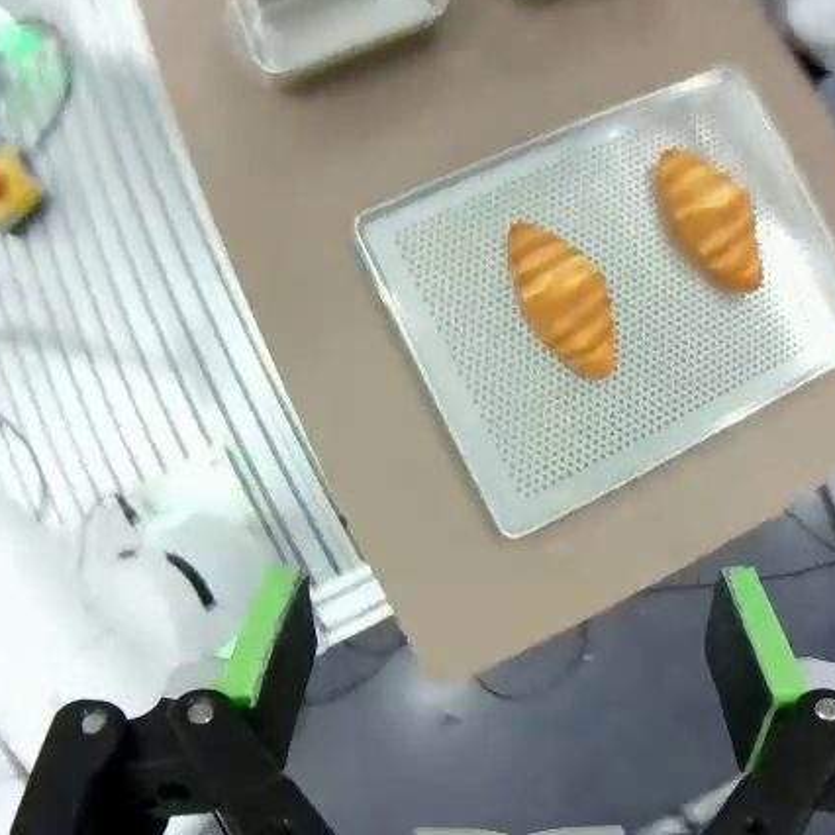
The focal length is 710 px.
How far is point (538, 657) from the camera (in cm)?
147.4
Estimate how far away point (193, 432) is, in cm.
70.2
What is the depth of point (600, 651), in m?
1.492
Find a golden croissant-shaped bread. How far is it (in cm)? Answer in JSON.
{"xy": [561, 291], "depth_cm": 56.5}
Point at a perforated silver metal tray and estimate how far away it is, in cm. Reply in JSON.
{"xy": [547, 438], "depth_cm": 60.1}
